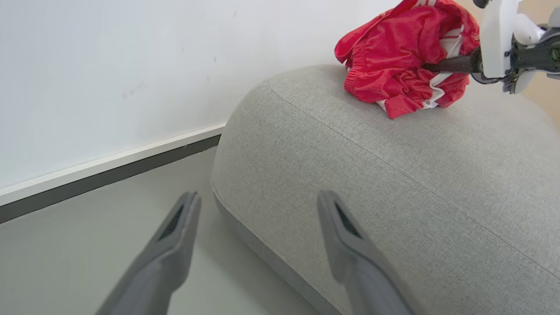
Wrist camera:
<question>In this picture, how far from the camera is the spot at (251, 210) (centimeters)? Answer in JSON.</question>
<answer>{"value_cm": 47.3}</answer>
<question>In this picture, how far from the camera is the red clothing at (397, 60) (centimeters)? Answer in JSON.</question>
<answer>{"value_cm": 41.6}</answer>
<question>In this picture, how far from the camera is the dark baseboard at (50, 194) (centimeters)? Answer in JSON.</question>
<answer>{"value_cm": 49.8}</answer>
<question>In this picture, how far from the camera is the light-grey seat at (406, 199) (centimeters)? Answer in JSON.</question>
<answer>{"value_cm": 35.1}</answer>
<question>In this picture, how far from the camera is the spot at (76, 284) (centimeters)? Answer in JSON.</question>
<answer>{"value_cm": 41.6}</answer>
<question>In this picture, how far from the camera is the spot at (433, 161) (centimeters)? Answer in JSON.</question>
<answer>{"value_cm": 37.3}</answer>
